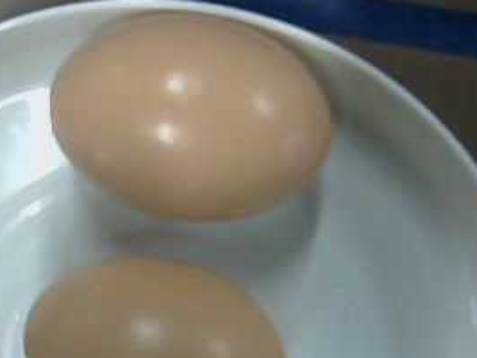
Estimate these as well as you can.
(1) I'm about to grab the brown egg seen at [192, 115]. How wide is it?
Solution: roughly 5.9 centimetres
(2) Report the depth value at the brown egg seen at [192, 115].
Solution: roughly 16.4 centimetres
